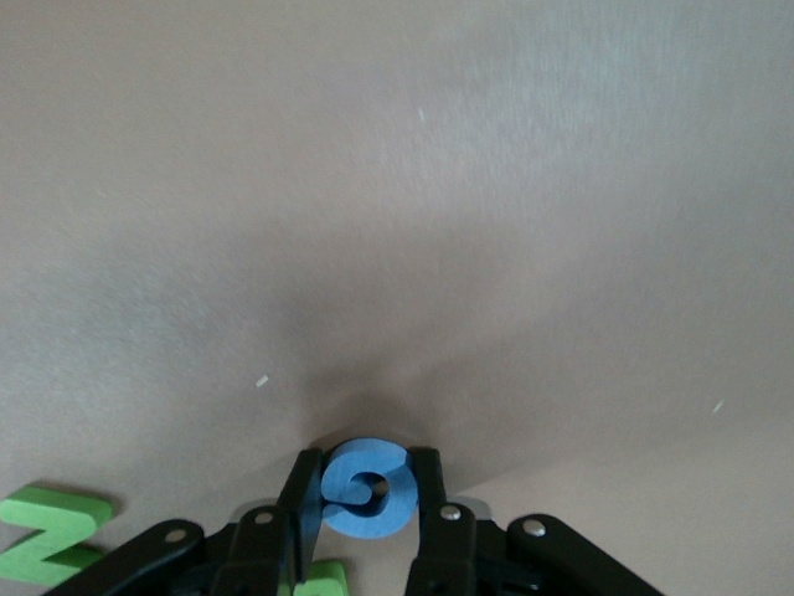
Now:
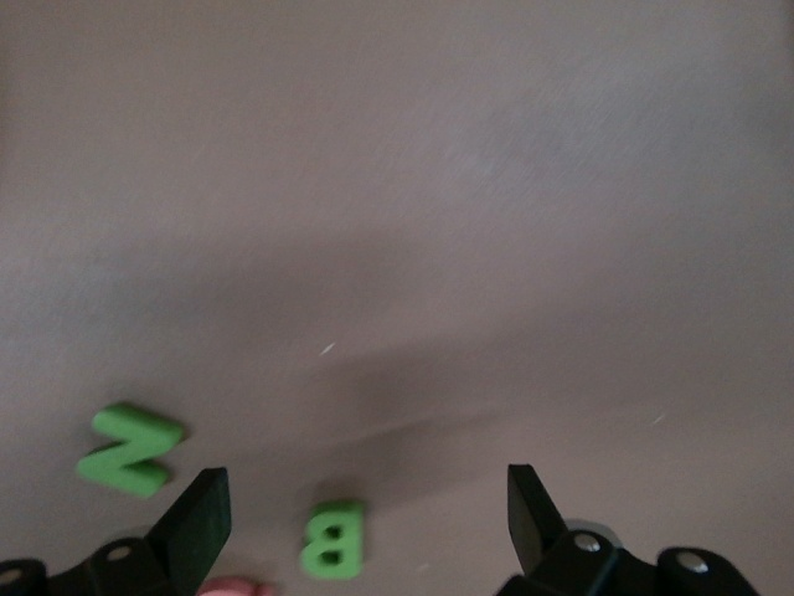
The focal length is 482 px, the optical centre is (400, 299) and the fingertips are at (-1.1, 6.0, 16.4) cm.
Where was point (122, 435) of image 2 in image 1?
[36, 523]
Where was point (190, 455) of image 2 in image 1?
[127, 531]
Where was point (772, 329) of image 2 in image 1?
out of view
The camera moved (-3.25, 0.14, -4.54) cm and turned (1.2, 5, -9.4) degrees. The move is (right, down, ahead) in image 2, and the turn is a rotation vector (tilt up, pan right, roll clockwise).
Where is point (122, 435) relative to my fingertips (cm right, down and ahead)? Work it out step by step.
In image 1: (36, 523)
Lens distortion: small
With the camera's turn undone = (36, 523) rotated by (-1.2, -5, 9.4) degrees = (-75, 482)
Shift in x = -75 − 122 = -197 px
Pixels from centre = -75 − 400 = -475 px
Depth = (focal length × move right − pixels from centre × move ahead) ÷ shift = (482 × (-3.25) − (-475) × (-4.54)) ÷ (-197) = (-1566.5 − 2156.5) ÷ (-197) = -3723 ÷ (-197) = 18.9 cm
Right of the camera = (x − centre x) × depth ÷ focal length = (122 − 400) × 18.9 ÷ 482 = -10.9 cm
Down from the camera = (y − centre y) × depth ÷ focal length = (435 − 299) × 18.9 ÷ 482 = 5.3 cm
From the fingertips = (right, down, depth) − fingertips = (-10.9, 5.3, 18.9) − (-1.1, 6.0, 16.4) = (-9.8, -0.7, 2.5) cm
Would closing now pinch that exact spot? no
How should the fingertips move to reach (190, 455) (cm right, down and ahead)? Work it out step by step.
In image 1: (127, 531)
Lens distortion: small
With the camera's turn undone = (127, 531) rotated by (-1.2, -5, 9.4) degrees = (27, 503)
Shift in x = 27 − 190 = -163 px
Pixels from centre = 27 − 400 = -373 px
Depth = (focal length × move right − pixels from centre × move ahead) ÷ shift = (482 × (-3.25) − (-373) × (-4.54)) ÷ (-163) = (-1566.5 − 1693.42) ÷ (-163) = -3259.92 ÷ (-163) = 20.0 cm
Right of the camera = (x − centre x) × depth ÷ focal length = (190 − 400) × 20.0 ÷ 482 = -8.7 cm
Down from the camera = (y − centre y) × depth ÷ focal length = (455 − 299) × 20.0 ÷ 482 = 6.5 cm
From the fingertips = (right, down, depth) − fingertips = (-8.7, 6.5, 20.0) − (-1.1, 6.0, 16.4) = (-7.6, 0.5, 3.6) cm
Would closing now pinch that exact spot? no
